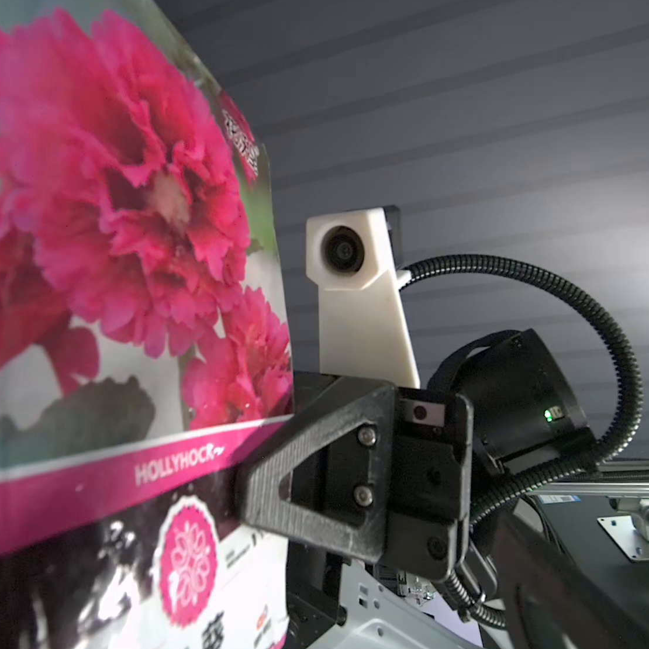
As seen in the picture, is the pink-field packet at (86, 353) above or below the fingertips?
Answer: Above.
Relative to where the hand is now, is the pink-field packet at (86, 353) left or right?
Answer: Left.
